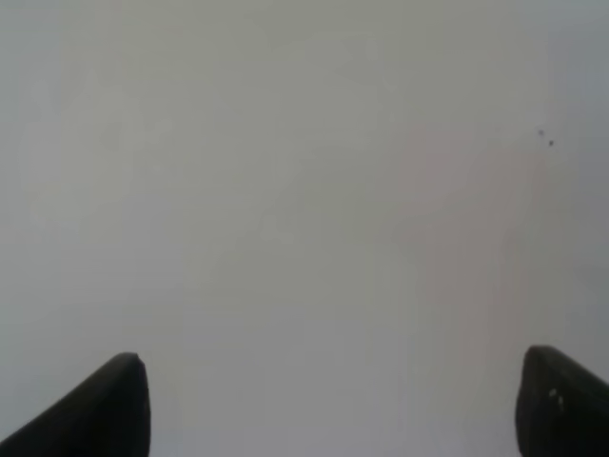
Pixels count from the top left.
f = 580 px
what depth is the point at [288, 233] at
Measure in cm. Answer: 34.4
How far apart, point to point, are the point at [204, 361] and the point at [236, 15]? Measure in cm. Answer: 20.4
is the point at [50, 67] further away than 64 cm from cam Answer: no
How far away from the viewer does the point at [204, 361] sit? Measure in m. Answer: 0.353
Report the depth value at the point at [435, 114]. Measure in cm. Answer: 33.9
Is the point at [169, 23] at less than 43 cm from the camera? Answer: yes
